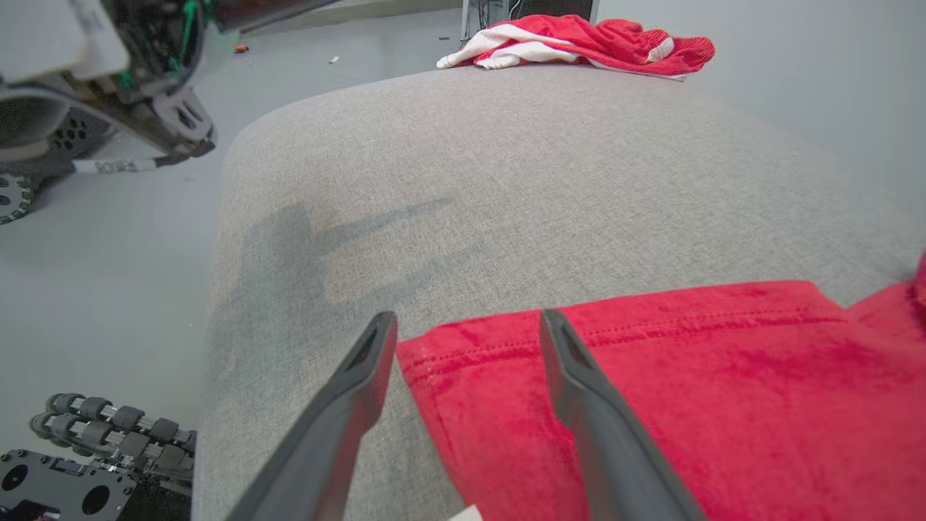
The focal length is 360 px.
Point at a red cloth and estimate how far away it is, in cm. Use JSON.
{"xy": [612, 44], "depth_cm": 38.4}
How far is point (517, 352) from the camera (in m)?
0.142
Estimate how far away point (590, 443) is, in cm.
7.0
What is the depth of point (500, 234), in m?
0.193
